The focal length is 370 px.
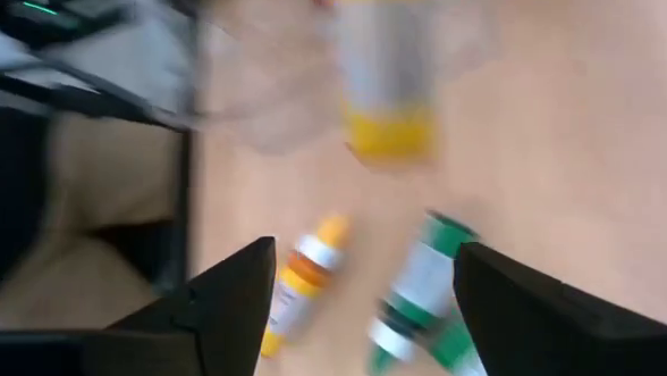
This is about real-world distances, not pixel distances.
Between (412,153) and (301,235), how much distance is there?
0.194m

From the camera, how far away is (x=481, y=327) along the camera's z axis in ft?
0.290

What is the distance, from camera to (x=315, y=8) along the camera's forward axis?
34.7cm

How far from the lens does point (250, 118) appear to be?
0.352 m

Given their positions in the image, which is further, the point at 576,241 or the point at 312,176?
the point at 312,176

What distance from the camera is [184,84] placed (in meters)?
0.389

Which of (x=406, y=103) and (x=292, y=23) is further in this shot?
(x=292, y=23)

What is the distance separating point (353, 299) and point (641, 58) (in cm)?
25.6

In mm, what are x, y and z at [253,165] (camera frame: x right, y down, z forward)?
(-74, -21, 341)

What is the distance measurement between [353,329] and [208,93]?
0.886 ft

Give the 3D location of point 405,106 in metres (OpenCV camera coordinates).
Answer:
(0.023, -0.026, 0.119)

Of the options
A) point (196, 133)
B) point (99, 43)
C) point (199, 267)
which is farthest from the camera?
point (99, 43)

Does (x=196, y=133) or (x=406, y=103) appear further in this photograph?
(x=196, y=133)

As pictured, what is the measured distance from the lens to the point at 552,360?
0.065m

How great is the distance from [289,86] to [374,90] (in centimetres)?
23.8

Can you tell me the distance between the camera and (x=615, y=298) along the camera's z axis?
8.74 inches

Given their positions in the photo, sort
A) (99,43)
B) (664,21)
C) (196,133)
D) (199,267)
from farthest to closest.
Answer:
1. (99,43)
2. (196,133)
3. (199,267)
4. (664,21)

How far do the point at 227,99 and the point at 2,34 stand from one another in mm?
347

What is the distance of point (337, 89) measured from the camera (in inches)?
12.67

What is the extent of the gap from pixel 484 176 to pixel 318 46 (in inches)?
7.40

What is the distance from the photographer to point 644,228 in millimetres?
223

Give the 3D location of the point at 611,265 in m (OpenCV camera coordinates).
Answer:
(0.172, 0.048, 0.226)

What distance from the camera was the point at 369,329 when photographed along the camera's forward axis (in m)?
0.273
